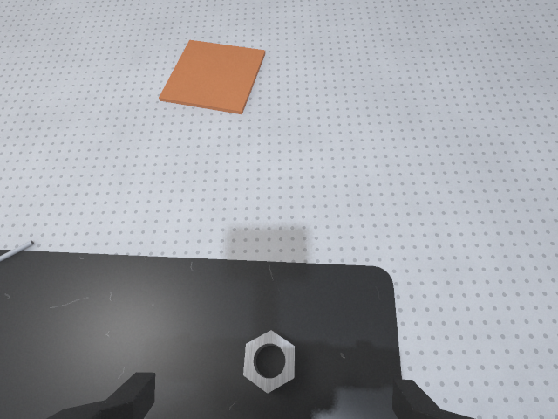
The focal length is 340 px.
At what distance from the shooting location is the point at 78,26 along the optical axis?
0.404 meters

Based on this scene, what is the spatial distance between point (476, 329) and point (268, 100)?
0.865ft

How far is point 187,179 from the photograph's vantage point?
0.989 ft

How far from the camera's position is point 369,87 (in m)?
0.340

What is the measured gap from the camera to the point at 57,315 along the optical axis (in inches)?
9.94

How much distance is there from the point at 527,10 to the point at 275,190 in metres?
0.362

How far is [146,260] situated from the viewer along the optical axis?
0.268m

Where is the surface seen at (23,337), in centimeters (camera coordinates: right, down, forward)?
(-18.6, 9.3, 24.6)

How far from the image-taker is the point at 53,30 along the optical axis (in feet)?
1.319

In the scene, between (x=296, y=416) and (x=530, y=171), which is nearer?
(x=296, y=416)

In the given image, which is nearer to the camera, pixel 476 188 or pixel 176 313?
pixel 176 313

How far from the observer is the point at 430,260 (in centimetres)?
25.9

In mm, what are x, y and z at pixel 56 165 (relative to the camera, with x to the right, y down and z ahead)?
(-207, -41, 315)

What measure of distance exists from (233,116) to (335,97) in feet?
0.338

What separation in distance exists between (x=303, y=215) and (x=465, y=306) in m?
0.136

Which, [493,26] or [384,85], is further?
[493,26]

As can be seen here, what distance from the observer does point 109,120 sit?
0.336 meters
